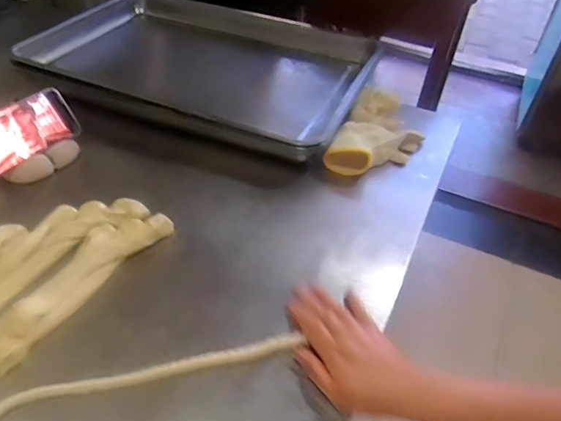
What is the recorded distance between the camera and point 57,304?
19.37 inches

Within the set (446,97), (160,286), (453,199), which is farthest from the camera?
(446,97)

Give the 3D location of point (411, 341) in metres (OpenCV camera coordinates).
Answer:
(0.436, 0.433, 1.517)

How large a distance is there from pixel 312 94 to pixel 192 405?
0.645 m

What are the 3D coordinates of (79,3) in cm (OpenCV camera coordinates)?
(-77.0, -79.6, 179.5)

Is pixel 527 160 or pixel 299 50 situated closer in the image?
pixel 299 50

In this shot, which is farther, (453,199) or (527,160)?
(527,160)

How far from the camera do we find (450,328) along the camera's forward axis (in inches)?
58.10

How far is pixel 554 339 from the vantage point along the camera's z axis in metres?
1.386

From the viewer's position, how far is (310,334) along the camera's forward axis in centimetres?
48.5

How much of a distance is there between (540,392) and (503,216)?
594 millimetres

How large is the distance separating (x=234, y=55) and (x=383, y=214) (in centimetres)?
60.0

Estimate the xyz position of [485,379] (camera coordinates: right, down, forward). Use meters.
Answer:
(0.670, 0.553, 1.494)

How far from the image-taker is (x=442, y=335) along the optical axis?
4.907 feet

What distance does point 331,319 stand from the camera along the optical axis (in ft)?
1.604

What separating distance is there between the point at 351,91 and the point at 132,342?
21.49 inches

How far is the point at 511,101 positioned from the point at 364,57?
1.895 metres

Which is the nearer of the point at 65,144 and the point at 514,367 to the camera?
the point at 65,144

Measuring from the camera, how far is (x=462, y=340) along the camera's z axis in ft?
4.853

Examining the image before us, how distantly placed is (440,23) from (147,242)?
1000mm

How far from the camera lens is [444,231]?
1768 mm

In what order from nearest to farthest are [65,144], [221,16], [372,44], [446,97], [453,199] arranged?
1. [65,144]
2. [372,44]
3. [221,16]
4. [453,199]
5. [446,97]

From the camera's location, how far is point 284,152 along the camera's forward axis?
70.1cm
